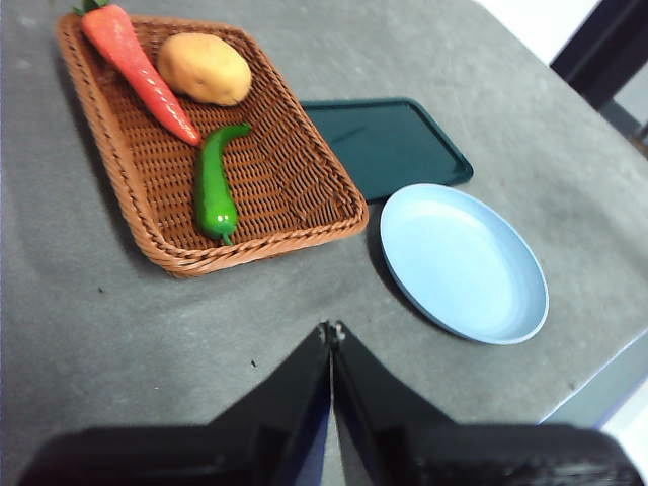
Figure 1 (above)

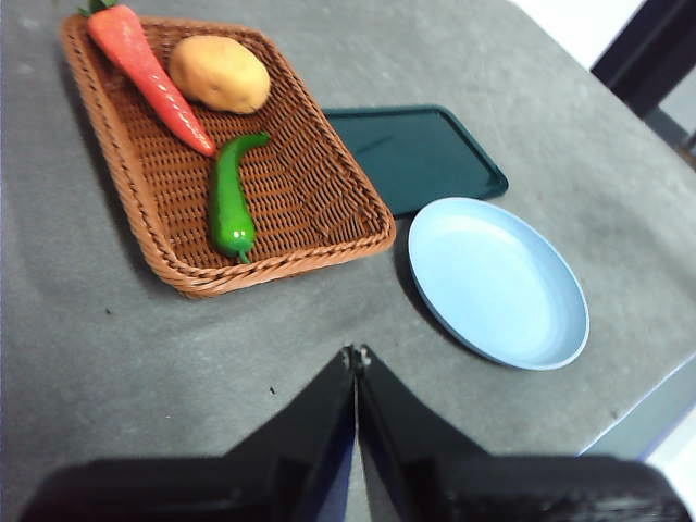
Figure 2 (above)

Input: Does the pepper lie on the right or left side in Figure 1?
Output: left
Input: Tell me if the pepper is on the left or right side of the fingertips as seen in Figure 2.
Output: left
